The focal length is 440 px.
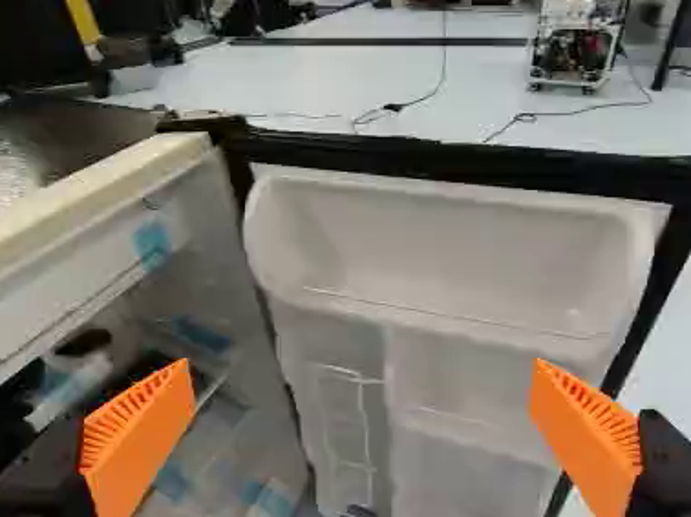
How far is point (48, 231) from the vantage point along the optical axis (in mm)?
360

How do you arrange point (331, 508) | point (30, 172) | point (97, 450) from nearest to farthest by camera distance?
point (97, 450)
point (30, 172)
point (331, 508)

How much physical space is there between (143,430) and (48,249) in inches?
11.43

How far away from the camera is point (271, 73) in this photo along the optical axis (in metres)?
3.83

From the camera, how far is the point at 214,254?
612mm

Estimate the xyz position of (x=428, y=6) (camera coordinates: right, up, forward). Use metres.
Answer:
(1.119, 3.333, 5.843)

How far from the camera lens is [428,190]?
0.42m

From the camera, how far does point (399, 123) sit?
8.868ft

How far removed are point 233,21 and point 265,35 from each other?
454mm

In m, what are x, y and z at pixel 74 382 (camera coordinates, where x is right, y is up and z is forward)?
(-0.440, -0.204, 0.720)

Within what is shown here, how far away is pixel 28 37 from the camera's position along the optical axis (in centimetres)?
340.7

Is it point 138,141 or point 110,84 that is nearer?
point 138,141

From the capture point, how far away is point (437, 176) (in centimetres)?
41.3

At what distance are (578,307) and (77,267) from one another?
20.33 inches

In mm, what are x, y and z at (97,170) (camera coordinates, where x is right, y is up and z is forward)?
(-228, 80, 416)

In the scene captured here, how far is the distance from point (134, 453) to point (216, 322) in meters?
0.60

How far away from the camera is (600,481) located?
12.4 cm

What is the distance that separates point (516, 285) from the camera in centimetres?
44.4

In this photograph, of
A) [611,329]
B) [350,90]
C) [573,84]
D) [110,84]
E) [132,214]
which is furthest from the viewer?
[110,84]

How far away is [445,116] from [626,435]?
2835mm

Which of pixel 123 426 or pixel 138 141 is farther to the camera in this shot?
pixel 138 141

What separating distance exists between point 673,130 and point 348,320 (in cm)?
267.2

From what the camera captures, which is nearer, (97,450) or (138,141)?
(97,450)
